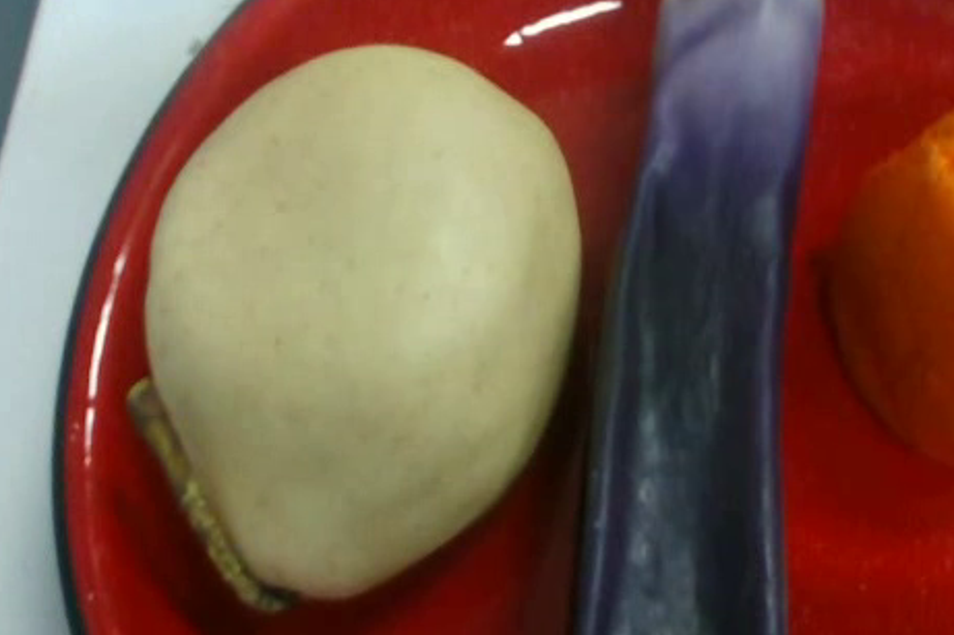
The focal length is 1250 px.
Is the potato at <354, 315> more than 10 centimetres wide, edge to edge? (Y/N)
N

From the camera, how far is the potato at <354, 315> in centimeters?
19.4 centimetres

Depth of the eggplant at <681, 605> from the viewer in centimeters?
19.9 centimetres

